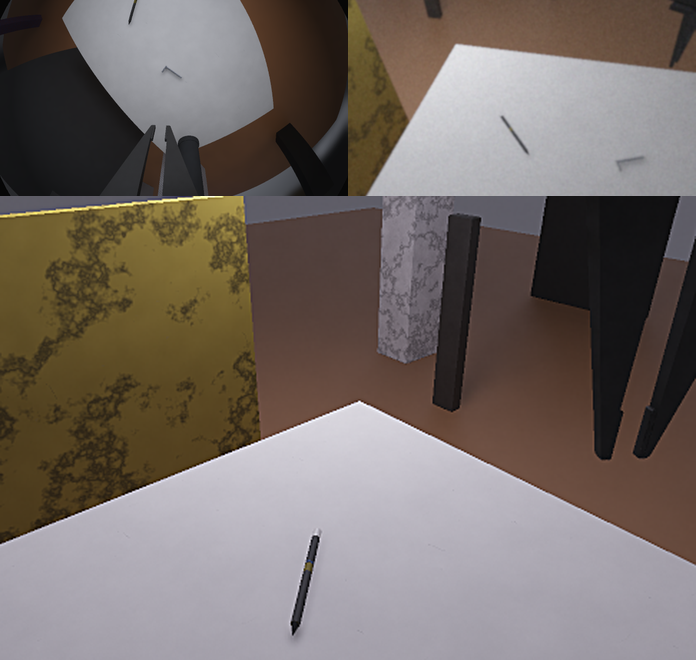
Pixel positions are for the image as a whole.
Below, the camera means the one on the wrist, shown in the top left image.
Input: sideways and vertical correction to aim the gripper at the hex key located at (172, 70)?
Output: right: 6 millimeters; up: 11 millimeters
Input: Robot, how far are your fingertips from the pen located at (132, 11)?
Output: 322 millimeters
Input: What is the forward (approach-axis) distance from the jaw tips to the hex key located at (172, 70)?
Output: 239 millimeters
